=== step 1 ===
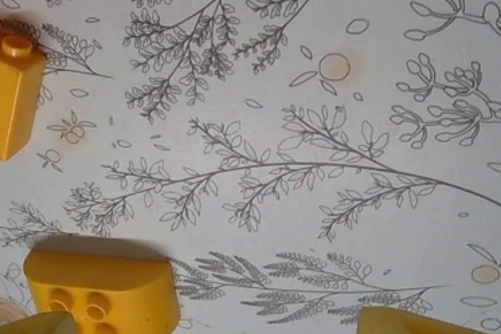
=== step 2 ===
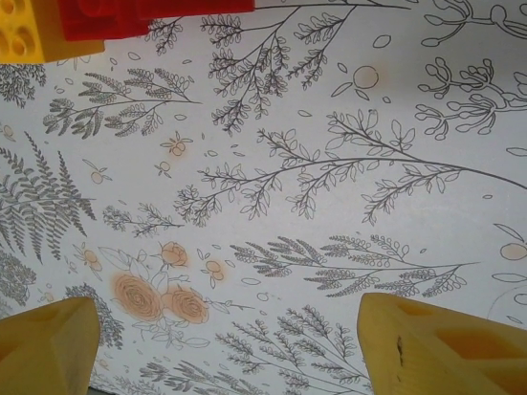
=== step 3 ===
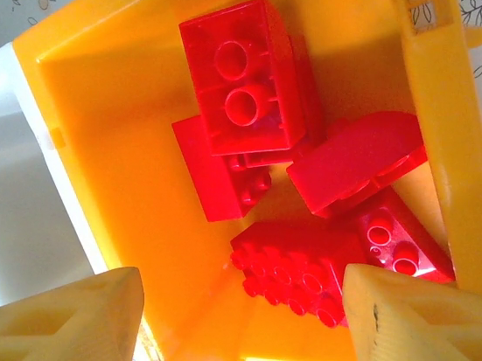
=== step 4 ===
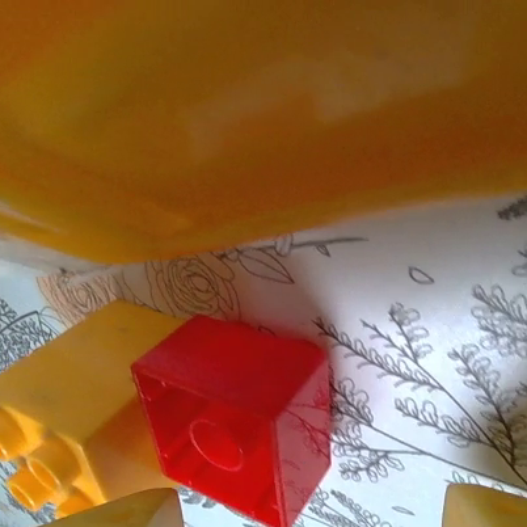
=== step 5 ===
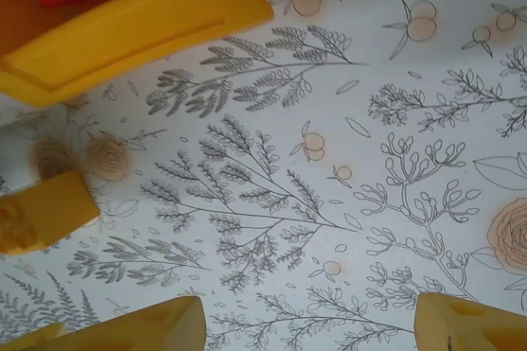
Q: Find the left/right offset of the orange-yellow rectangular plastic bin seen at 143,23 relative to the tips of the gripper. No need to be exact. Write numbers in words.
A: Six centimetres left
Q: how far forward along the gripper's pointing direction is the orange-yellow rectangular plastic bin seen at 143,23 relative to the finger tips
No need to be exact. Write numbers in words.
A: Seven centimetres
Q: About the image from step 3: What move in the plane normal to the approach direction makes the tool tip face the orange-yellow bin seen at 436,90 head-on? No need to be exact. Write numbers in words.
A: Four centimetres right and five centimetres up
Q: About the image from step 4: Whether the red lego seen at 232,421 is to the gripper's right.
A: No
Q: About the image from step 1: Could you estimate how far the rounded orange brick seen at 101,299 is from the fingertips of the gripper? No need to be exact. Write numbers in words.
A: Twelve centimetres
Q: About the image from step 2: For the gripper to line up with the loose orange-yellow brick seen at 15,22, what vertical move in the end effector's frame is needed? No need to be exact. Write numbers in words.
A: Six centimetres up
